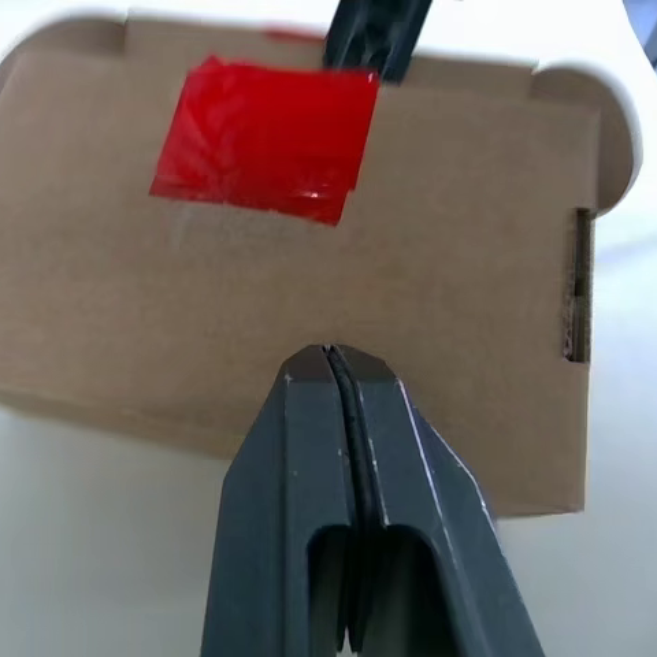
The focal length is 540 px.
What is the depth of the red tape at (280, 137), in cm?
12.0
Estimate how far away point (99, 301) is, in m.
0.108
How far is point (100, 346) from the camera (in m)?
0.105
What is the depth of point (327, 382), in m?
0.074
